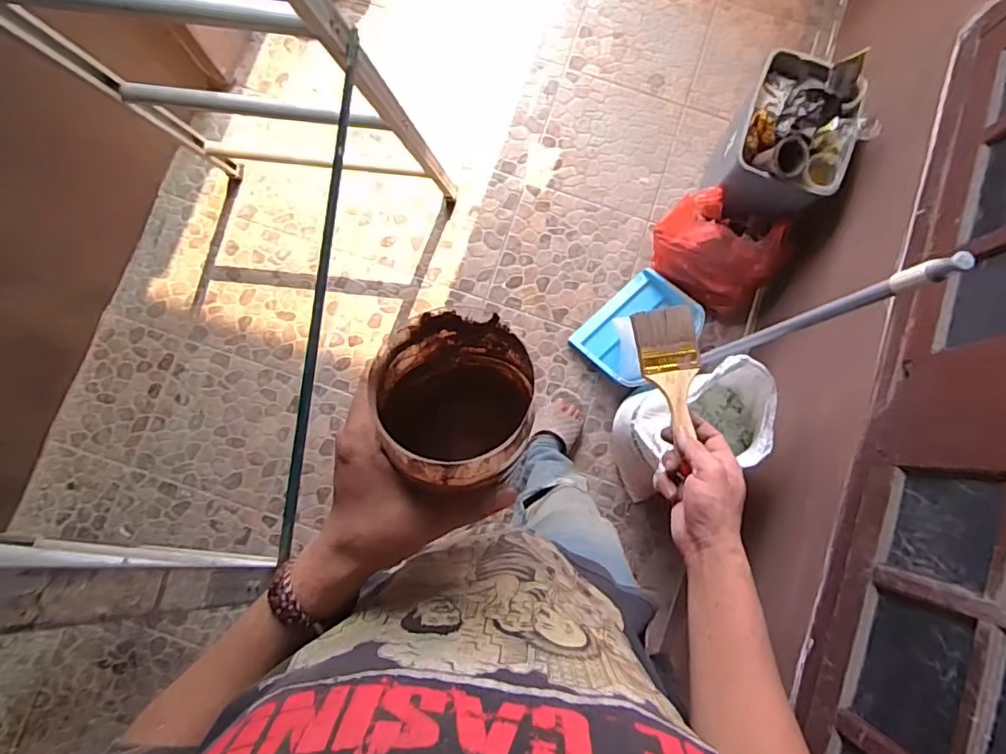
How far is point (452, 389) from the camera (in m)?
0.288
